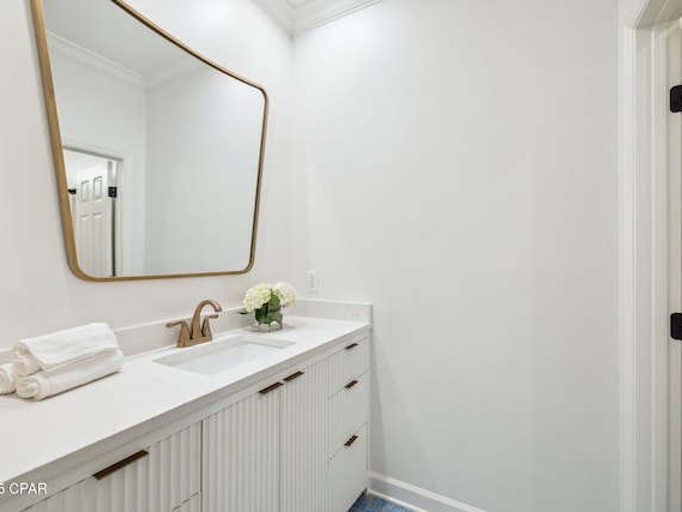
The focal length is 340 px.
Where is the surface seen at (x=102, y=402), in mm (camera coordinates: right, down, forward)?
(-625, 383, 885)

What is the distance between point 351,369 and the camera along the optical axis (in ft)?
5.47

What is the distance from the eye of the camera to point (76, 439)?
0.71 metres

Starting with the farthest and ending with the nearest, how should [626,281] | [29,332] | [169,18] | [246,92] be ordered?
[246,92] > [169,18] > [626,281] > [29,332]

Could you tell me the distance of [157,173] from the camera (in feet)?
4.67

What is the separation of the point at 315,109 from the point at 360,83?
0.32 meters

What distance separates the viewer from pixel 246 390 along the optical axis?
1071mm

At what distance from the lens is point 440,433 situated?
5.47 ft

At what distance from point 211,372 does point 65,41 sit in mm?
1299

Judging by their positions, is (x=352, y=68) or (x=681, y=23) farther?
(x=352, y=68)

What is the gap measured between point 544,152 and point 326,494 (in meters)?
1.76

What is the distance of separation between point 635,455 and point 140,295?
1.94 m

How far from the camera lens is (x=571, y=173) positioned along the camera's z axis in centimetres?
140

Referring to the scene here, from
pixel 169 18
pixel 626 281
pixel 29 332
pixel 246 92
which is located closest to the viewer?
pixel 29 332

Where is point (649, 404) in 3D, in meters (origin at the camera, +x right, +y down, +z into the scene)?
(1.08, 0.52, 1.17)

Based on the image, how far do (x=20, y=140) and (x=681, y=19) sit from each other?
2189mm

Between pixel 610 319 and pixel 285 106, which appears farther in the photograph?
pixel 285 106

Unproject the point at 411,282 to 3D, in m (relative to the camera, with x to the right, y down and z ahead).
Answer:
(0.37, 0.14, 1.74)

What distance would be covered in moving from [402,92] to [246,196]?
1.00m

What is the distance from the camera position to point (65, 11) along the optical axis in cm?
112

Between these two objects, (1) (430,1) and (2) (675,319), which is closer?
(2) (675,319)

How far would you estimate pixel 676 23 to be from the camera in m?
1.13

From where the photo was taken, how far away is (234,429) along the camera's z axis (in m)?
1.03
